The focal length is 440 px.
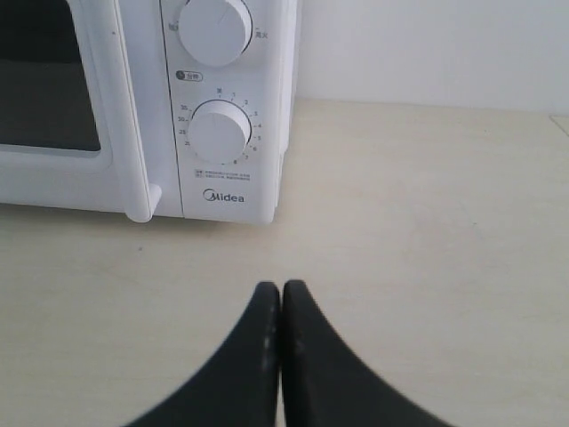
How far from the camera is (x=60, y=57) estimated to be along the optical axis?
31.4 centimetres

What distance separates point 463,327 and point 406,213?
0.14m

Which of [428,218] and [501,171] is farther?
[501,171]

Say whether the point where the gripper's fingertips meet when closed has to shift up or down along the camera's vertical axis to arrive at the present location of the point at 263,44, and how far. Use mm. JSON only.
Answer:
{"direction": "up", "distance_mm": 132}

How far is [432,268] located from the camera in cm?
37.8

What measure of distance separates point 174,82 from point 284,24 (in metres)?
0.09

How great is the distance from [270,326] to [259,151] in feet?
0.86

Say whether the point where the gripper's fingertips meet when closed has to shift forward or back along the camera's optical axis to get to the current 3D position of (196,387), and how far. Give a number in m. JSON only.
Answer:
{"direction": "back", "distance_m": 0.050}

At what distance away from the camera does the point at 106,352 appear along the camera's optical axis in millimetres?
295

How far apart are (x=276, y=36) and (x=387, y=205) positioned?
22.5 centimetres

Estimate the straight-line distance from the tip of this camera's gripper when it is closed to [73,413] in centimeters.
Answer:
21.1

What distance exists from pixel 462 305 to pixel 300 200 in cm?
18.1

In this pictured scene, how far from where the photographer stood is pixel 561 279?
0.38 metres

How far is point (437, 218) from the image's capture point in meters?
0.44

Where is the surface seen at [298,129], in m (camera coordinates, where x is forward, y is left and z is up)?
(0.587, -0.020, 0.088)

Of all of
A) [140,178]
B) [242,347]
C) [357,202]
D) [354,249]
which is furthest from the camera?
[357,202]

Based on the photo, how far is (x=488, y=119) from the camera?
64.1 centimetres

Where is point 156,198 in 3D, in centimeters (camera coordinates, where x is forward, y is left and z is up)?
(36.1, 10.4, -0.3)

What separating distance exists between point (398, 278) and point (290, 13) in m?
0.23

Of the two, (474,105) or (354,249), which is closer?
(354,249)

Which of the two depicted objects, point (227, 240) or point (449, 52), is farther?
point (449, 52)

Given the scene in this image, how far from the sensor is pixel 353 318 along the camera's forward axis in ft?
1.08

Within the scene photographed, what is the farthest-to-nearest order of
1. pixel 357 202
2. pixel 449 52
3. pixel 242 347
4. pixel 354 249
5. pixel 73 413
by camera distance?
1. pixel 449 52
2. pixel 357 202
3. pixel 354 249
4. pixel 73 413
5. pixel 242 347

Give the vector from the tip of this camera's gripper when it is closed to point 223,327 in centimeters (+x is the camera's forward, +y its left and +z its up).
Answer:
(19.6, 4.2, -6.4)

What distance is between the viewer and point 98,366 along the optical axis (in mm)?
286

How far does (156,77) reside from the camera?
1.038 feet

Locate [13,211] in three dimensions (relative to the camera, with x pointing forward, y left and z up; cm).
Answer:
(41.3, 25.1, -1.5)
